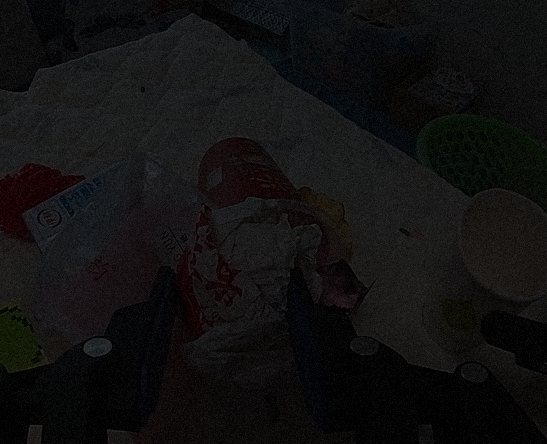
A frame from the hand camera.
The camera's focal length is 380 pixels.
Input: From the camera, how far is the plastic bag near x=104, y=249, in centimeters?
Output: approximately 12.5 centimetres
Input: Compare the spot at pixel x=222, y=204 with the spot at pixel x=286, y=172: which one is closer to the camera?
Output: the spot at pixel x=222, y=204
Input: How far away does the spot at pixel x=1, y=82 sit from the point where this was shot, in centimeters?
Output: approximately 104.7 centimetres
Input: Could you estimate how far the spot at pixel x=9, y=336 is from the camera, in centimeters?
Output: approximately 15.2 centimetres
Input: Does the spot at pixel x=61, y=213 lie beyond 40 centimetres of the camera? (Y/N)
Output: N
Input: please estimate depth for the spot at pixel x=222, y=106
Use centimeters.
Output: approximately 39.9 centimetres
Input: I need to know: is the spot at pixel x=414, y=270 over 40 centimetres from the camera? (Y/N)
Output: N
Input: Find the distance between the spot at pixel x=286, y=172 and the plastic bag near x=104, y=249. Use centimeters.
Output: approximately 21.7 centimetres
